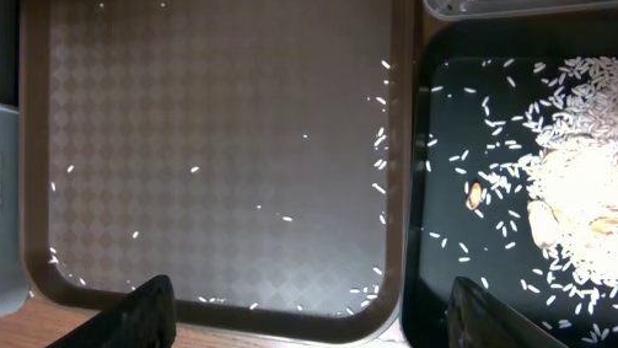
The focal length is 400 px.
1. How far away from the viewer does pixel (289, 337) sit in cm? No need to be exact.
27 cm
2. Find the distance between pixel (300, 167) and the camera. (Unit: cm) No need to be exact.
27 cm
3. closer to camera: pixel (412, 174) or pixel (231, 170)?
pixel (412, 174)
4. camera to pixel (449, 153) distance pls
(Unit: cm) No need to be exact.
25 cm
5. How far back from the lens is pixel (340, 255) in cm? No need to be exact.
27 cm
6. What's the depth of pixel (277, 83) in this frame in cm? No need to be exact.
27 cm
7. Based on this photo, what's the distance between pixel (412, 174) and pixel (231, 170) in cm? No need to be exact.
12 cm
